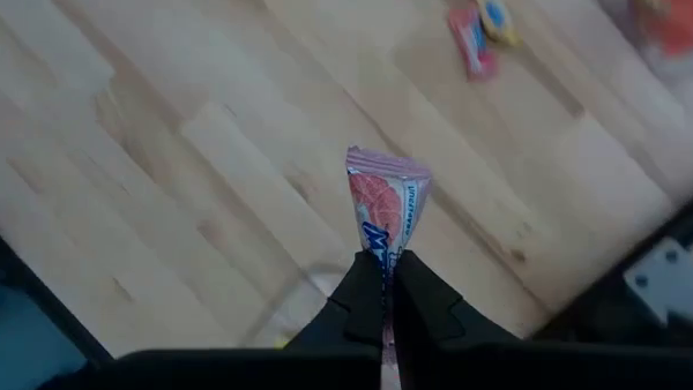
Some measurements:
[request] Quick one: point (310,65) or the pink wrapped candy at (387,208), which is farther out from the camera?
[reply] point (310,65)
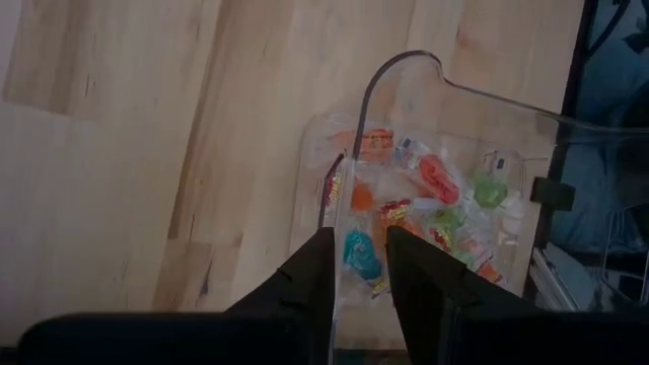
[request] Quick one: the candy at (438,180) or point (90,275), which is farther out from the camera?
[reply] the candy at (438,180)
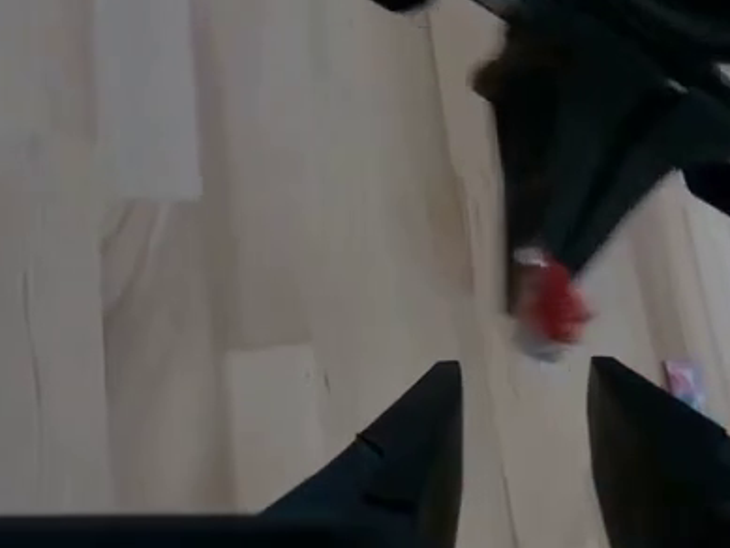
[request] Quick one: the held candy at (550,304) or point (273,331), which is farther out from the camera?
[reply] point (273,331)
